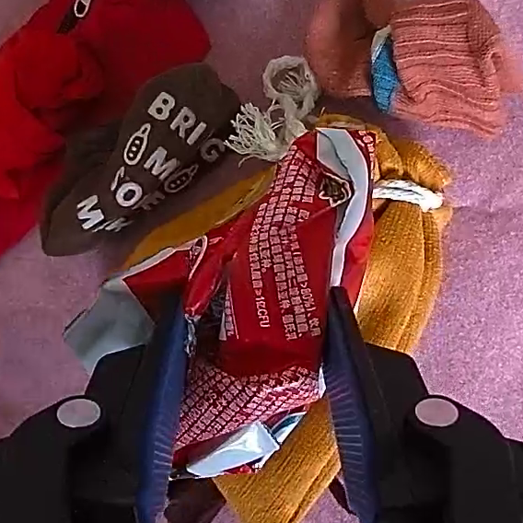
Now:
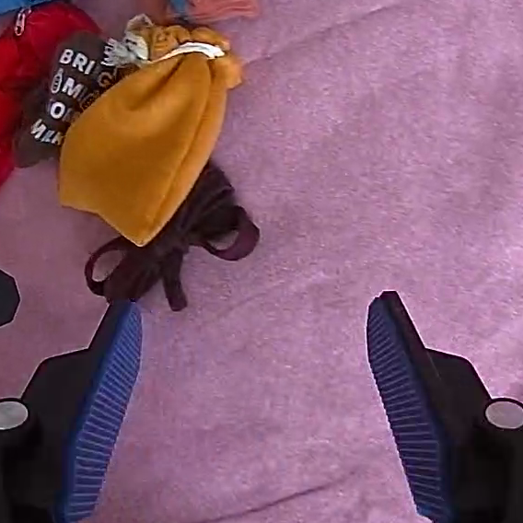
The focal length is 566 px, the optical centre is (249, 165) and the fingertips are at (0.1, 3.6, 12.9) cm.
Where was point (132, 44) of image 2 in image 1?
[281, 125]
